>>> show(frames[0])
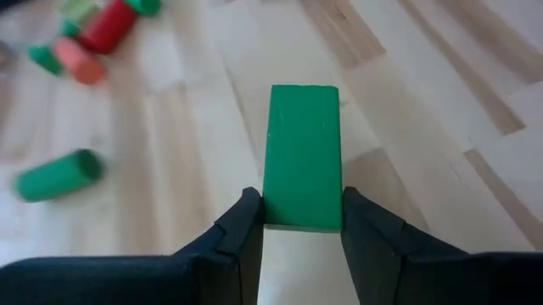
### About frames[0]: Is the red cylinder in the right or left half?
left

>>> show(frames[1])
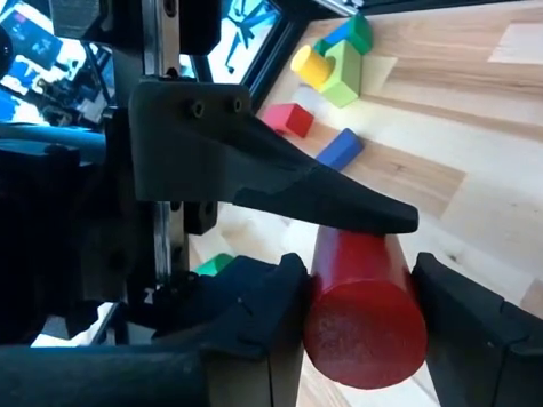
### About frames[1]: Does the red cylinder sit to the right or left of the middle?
right

